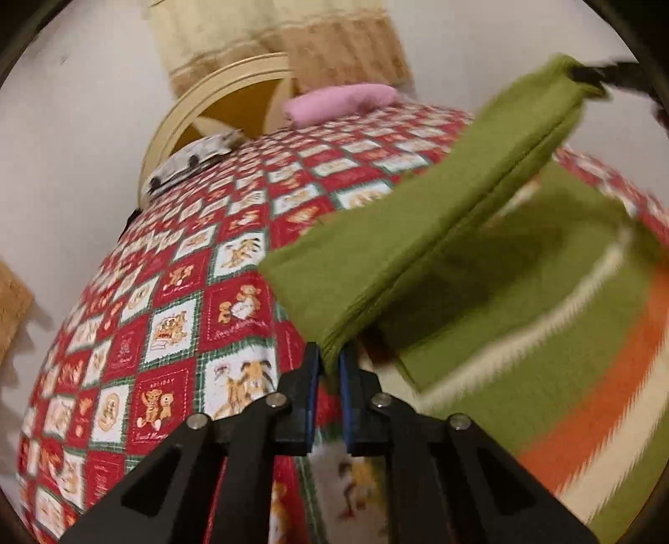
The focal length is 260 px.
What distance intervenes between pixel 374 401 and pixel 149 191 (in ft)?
4.296

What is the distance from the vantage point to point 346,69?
3.653ft

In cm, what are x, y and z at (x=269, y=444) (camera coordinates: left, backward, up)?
(1.7, -6.4, -4.8)

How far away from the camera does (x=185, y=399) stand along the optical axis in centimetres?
15.2

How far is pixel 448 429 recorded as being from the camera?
2.48 inches

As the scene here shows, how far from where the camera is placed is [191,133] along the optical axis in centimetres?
117.9

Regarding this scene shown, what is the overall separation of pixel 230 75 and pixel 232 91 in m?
0.110

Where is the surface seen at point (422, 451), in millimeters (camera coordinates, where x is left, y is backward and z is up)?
(-26, -55, -45)

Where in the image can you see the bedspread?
[176,293]

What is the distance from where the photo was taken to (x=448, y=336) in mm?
131

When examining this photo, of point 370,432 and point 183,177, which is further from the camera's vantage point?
point 183,177

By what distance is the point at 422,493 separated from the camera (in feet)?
0.135

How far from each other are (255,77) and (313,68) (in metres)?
0.342

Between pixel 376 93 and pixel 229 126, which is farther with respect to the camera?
pixel 229 126

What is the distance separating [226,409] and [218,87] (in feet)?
5.372

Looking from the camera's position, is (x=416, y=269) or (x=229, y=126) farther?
(x=229, y=126)

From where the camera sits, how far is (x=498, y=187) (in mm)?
85

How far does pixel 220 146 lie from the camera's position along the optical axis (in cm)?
88.8
